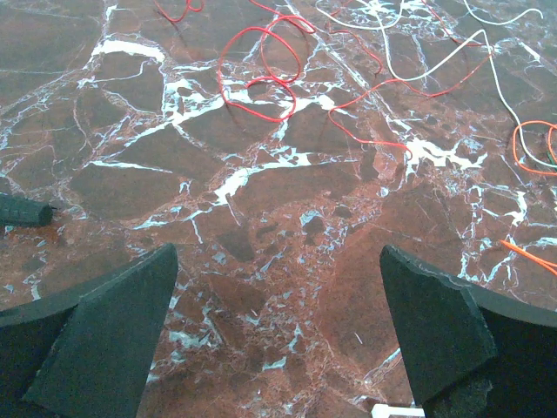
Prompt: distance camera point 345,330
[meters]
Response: 0.210 meters

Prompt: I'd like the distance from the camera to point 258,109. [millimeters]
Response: 303 millimeters

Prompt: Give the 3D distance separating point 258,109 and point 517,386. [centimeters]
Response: 27.6 centimeters

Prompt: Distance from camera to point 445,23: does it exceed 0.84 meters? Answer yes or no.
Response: no

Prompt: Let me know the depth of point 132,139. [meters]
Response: 0.263 meters

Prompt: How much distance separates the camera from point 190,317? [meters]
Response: 0.200 meters

